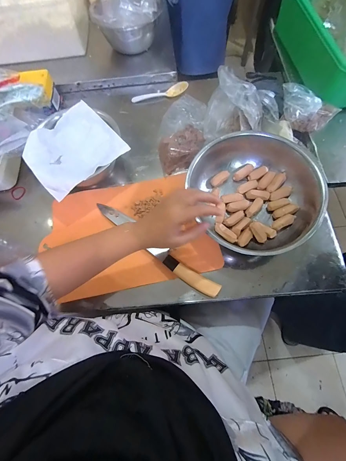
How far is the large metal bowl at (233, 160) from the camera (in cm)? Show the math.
Opposite edges: (185, 187), (327, 187)
True span across the view ≈ 29.7 cm
Span in the image = 327 - 185 = 142 px
Focal length ≈ 220 px
Distance from the camera = focal length · true span / span in the image = 220 · 29.7 / 142 = 46.0 cm
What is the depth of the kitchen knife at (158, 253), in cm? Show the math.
Opposite edges: (97, 204), (217, 295)
True span across the view ≈ 31.9 cm
Span in the image = √((217 - 97)² + (295 - 204)²) = 151 px
Distance from the camera = focal length · true span / span in the image = 220 · 31.9 / 151 = 46.5 cm
